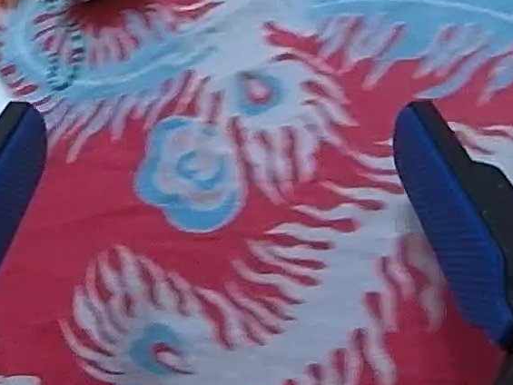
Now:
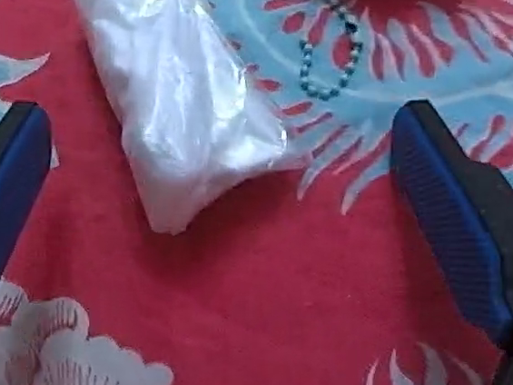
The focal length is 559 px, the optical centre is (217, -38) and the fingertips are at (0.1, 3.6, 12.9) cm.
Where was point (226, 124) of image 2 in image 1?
out of view
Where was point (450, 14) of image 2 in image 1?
[141, 14]
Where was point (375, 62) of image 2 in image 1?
[91, 59]
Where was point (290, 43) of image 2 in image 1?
[45, 58]
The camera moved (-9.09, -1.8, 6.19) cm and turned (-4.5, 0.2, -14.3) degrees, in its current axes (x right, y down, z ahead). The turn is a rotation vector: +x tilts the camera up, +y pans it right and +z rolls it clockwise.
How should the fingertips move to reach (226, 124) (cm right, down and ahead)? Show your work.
In image 1: out of view, so can't triangulate
Depth ≈ 11.3 cm
Right of the camera = (x - centre x) * depth / focal length = (226 - 217) * 11.3 / 559 = 0.2 cm
Down from the camera = (y - centre y) * depth / focal length = (124 - (-38)) * 11.3 / 559 = 3.3 cm
From the fingertips = (right, down, depth) - fingertips = (0.2, 3.3, 11.3) - (0.1, 3.6, 12.9) = (0.1, -0.3, -1.6) cm
Between the fingers? yes
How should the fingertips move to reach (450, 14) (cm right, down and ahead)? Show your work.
In image 1: (141, 14)
Lens distortion: large, but it mostly cancels out here
With the camera's turn undone = (141, 14) rotated by (4.5, -0.2, 14.3) degrees = (134, -50)
Disparity in x = 134 - 450 = -316 px
Pixels from centre = 134 - 217 = -83 px
Depth = (focal length * move right - pixels from centre * move ahead) / disparity = (559 * (-9.09) - (-83) * 6.19) / (-316) = (-5081.31 - (-513.77)) / (-316) = -4567.54 / (-316) = 14.5 cm
Right of the camera ≈ 6.5 cm
Down from the camera ≈ 1.5 cm
From the fingertips = (right, down, depth) - fingertips = (6.5, 1.5, 14.5) - (0.1, 3.6, 12.9) = (6.4, -2.1, 1.6) cm
Between the fingers? no
